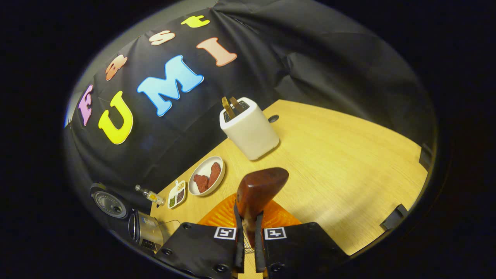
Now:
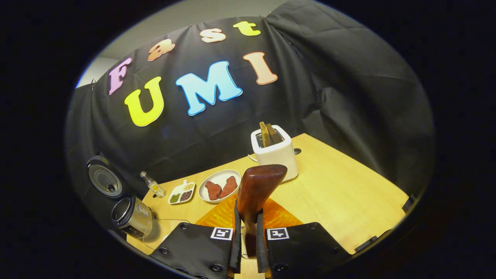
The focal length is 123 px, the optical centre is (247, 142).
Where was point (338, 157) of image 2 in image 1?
[320, 115]
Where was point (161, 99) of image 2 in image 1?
[129, 111]
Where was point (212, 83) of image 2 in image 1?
[171, 79]
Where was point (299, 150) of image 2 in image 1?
[276, 116]
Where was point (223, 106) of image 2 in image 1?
[189, 97]
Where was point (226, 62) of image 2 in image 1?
[180, 56]
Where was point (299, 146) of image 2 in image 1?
[276, 113]
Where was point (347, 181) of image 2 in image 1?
[339, 137]
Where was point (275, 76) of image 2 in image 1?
[234, 55]
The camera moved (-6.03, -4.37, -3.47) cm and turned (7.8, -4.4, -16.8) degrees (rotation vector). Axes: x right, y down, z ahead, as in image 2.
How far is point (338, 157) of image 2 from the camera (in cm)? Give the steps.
Match in image 1: (320, 115)
Lens distortion: too large to triangulate
Depth ≈ 39.8 cm
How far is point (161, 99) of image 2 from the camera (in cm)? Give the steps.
Match in image 1: (129, 111)
Lens distortion: too large to triangulate
Depth ≈ 60.2 cm
